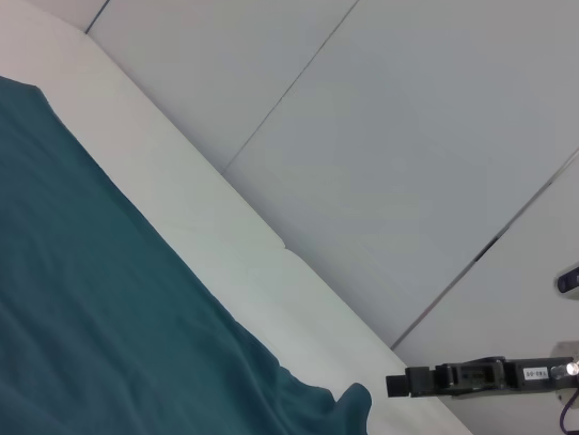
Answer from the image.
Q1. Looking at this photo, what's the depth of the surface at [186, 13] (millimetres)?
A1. 1076

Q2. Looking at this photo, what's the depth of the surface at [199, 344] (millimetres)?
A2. 483

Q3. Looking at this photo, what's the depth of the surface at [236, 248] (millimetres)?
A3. 756

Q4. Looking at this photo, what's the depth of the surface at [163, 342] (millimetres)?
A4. 454

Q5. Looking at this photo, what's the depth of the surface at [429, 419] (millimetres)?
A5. 732

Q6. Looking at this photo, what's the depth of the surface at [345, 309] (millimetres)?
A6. 865

